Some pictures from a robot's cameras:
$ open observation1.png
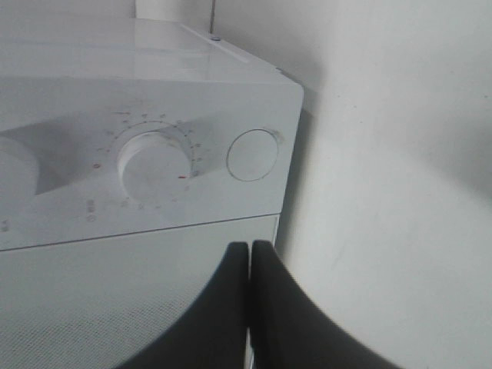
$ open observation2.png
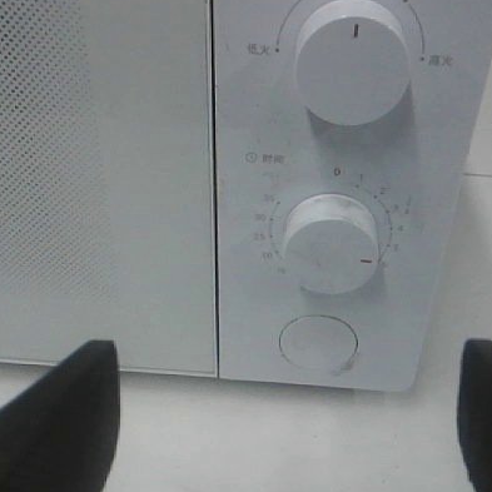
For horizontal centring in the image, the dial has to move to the left.
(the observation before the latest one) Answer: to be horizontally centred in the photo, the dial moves right.
